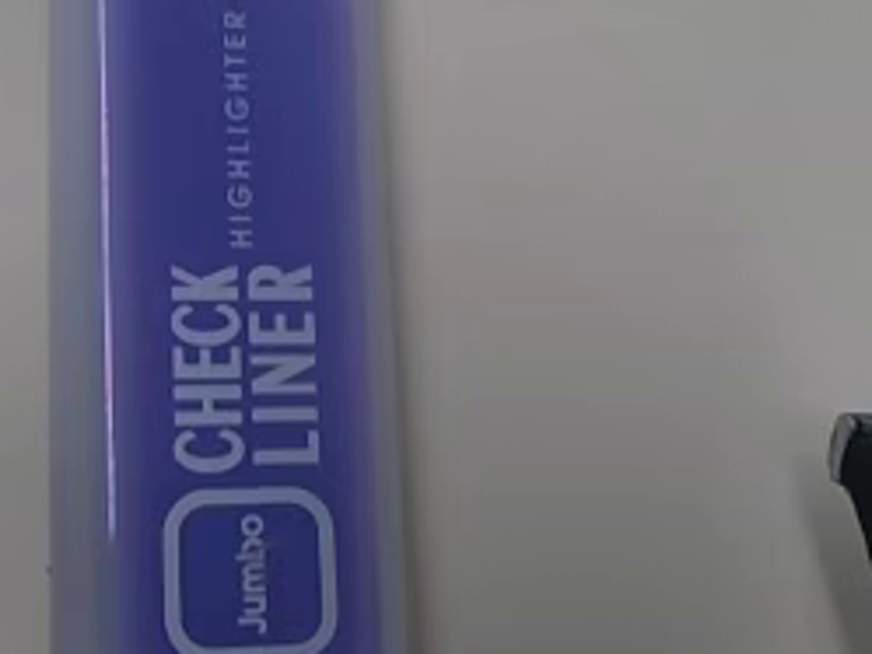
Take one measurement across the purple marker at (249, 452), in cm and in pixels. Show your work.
True size ≈ 2.3 cm
Endpoints: (53, 458), (396, 449)
Size in the image = √((396 - 53)² + (458 - 449)²) = 343 px
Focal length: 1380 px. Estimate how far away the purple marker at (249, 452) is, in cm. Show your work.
Depth = focal length · true size / size in the image = 1380 · 2.3 / 343 = 9.3 cm
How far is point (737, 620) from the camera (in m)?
0.108
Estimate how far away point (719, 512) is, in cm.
11.0
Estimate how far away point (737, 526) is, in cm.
11.0
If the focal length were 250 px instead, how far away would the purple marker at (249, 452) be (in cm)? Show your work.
Depth = focal length · true size / size in the image = 250 · 2.3 / 343 = 1.7 cm
